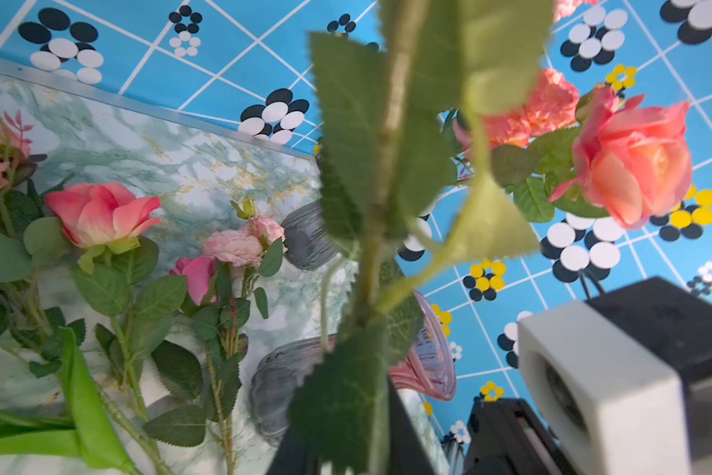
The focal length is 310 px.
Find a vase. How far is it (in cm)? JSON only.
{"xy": [309, 245], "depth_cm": 52.1}
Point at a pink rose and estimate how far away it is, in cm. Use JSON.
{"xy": [633, 163], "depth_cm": 19.1}
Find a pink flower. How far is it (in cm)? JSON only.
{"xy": [101, 212], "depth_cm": 27.1}
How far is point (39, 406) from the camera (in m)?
0.23
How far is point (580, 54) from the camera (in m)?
0.63
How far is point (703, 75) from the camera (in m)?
0.54
